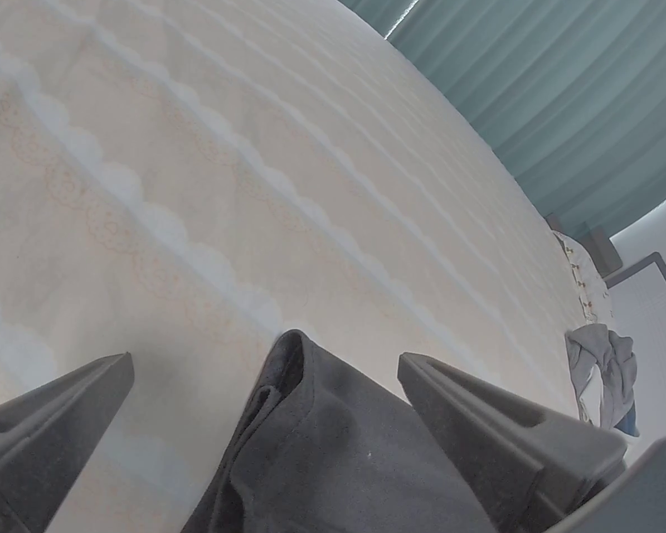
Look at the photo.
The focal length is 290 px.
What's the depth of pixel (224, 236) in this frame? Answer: 13.3 cm
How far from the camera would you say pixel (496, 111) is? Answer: 124.3 cm
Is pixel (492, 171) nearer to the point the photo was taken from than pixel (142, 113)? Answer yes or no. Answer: no
